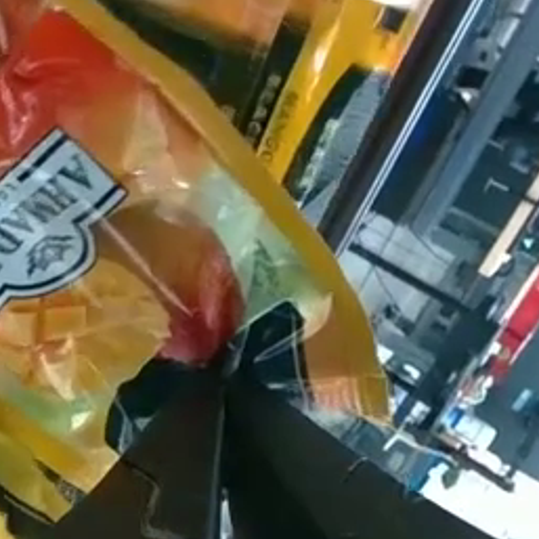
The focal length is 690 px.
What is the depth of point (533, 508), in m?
3.248
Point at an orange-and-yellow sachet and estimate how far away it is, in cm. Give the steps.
Position in the image: (70, 267)
Endpoints: (41, 429), (255, 157)
Size in the image = sqrt((255 - 41)^2 + (429 - 157)^2) = 346 px
True size ≈ 5.0 cm
Depth = focal length * true size / size in the image = 690 * 5.0 / 346 = 10.0 cm
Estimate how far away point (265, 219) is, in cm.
9.5
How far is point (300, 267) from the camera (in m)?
0.097
